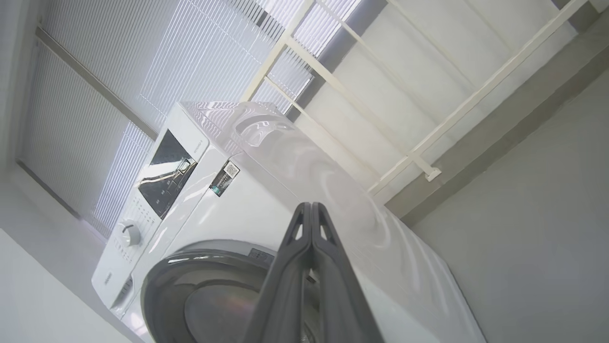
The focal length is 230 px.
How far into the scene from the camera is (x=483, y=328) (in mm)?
567

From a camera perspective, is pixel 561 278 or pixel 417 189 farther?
pixel 417 189

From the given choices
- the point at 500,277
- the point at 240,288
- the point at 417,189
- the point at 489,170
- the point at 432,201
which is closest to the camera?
the point at 240,288

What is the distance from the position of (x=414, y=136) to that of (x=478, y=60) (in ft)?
1.332

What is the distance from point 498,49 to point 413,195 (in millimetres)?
727

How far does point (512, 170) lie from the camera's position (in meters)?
0.841

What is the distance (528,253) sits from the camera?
1.966ft

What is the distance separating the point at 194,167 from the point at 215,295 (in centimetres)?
27.2

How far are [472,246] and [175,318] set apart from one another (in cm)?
89.8

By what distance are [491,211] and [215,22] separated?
1.449 metres

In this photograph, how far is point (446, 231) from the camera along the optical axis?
937mm

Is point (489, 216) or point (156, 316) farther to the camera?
point (489, 216)

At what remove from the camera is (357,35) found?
1.077m

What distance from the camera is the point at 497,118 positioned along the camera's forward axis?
102.7cm

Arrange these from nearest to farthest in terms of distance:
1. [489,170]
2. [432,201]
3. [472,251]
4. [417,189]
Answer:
[472,251], [489,170], [432,201], [417,189]

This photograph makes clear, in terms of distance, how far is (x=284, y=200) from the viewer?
37.5 centimetres

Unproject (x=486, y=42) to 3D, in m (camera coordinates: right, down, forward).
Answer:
(0.786, -0.640, 0.966)

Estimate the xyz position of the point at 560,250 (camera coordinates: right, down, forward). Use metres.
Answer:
(0.621, 0.145, 0.532)

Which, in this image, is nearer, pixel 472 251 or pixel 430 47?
pixel 472 251

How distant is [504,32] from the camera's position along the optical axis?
0.929 m

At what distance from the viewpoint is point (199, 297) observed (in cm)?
48.1

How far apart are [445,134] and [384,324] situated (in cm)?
113.1

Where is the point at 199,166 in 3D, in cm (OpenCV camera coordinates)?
(-17.2, -4.0, 38.2)
